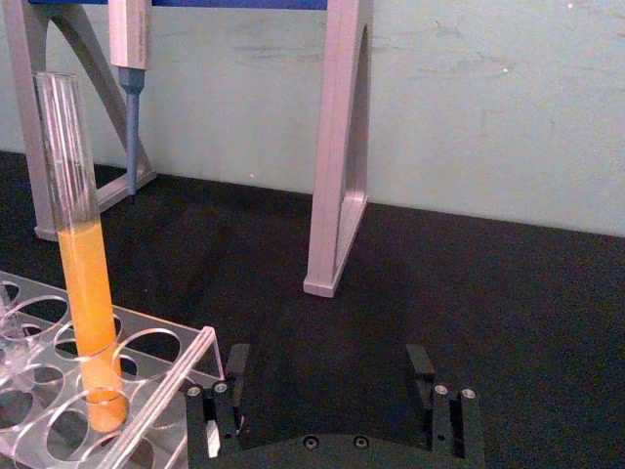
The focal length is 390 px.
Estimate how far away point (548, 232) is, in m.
0.401
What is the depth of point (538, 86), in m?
0.352
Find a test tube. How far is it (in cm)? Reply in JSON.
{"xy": [60, 102], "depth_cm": 15.7}
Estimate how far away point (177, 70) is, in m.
0.443
